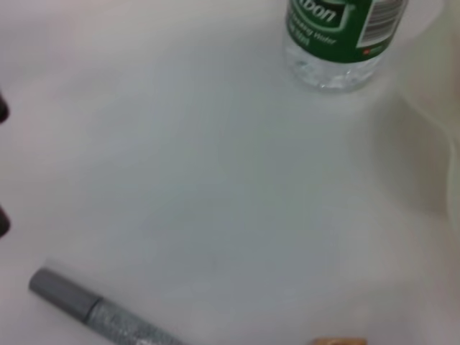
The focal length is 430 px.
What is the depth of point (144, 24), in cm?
27.9
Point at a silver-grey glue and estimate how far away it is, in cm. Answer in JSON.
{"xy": [107, 318], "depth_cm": 19.1}
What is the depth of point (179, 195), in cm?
22.9
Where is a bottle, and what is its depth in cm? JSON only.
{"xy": [344, 40], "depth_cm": 21.5}
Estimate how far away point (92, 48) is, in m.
0.27
